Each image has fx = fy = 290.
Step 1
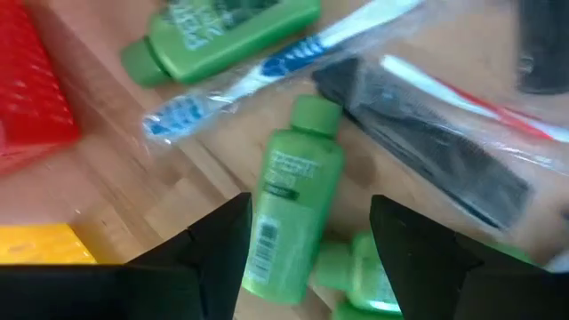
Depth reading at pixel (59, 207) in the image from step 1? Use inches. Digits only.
6.2
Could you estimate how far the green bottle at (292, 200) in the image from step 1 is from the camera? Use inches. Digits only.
4.7
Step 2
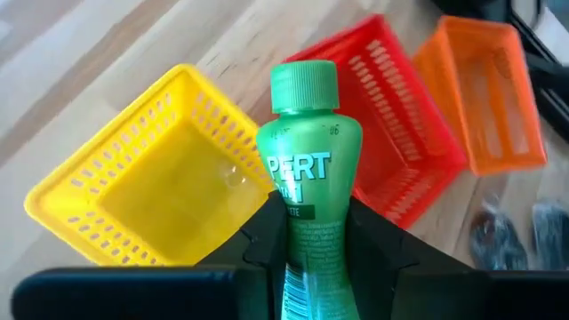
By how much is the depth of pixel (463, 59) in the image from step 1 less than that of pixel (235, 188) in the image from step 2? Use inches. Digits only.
3.1
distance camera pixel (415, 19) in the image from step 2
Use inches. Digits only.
12.2
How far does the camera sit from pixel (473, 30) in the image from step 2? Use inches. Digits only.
10.5
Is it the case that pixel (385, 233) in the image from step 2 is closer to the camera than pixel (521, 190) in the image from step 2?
Yes.
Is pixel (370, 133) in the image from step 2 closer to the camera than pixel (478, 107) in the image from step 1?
No.
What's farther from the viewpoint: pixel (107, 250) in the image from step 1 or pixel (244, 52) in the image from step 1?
pixel (107, 250) in the image from step 1
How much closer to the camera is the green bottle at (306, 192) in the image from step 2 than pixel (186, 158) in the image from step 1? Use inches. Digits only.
2.7
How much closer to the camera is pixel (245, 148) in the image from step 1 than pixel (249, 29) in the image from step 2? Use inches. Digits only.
3.6
